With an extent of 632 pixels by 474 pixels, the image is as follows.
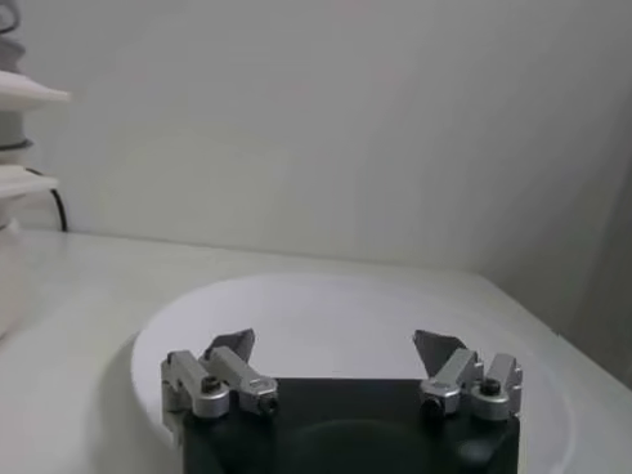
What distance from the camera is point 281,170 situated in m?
0.603

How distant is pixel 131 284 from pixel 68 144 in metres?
0.256

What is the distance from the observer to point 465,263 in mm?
652

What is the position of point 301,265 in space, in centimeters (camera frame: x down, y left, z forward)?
(4.1, 2.0, 59.3)

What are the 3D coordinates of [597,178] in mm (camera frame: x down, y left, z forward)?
(-87, -421, 625)

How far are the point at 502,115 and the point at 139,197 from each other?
531 mm

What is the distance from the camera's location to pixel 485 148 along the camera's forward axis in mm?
607

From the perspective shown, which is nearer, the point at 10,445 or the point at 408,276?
the point at 10,445

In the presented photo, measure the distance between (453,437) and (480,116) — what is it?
0.555 metres

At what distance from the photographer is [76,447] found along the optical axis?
0.238m

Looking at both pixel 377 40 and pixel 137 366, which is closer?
pixel 137 366

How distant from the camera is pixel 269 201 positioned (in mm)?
614

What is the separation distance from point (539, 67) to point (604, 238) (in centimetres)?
28.4

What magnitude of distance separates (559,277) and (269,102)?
0.521m

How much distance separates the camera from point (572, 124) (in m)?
0.602

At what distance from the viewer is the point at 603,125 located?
1.984 ft

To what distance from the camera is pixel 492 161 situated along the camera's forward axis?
2.009ft

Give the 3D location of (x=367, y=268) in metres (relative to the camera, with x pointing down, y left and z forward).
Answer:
(0.046, -0.076, 0.620)

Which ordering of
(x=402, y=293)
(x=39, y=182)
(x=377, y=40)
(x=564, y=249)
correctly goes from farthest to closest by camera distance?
(x=564, y=249) > (x=377, y=40) > (x=402, y=293) > (x=39, y=182)

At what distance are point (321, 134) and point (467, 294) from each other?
29.6 cm

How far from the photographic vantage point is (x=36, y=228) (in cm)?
60.7

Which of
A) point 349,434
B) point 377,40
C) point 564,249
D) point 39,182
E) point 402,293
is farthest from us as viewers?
point 564,249
